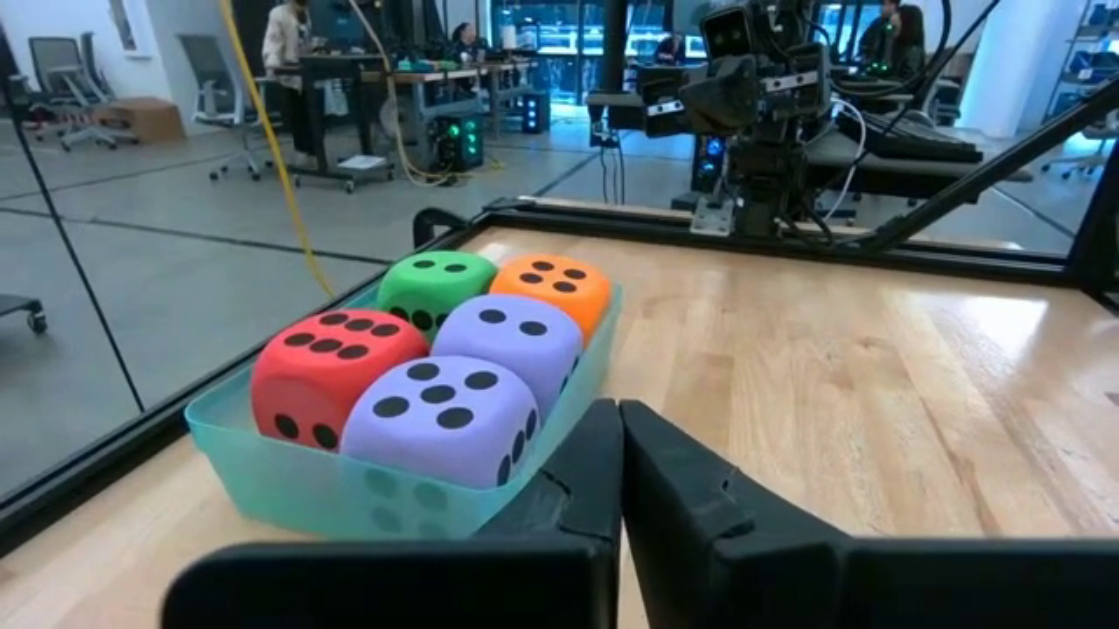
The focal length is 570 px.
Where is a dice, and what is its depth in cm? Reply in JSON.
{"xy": [444, 418], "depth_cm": 26.3}
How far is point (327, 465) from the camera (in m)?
0.26
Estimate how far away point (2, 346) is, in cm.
211.8
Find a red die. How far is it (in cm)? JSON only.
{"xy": [324, 359], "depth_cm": 30.3}
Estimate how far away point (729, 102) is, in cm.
52.4
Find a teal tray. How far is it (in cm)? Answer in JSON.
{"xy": [317, 491], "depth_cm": 27.5}
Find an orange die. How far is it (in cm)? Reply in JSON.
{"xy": [556, 280], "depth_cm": 40.7}
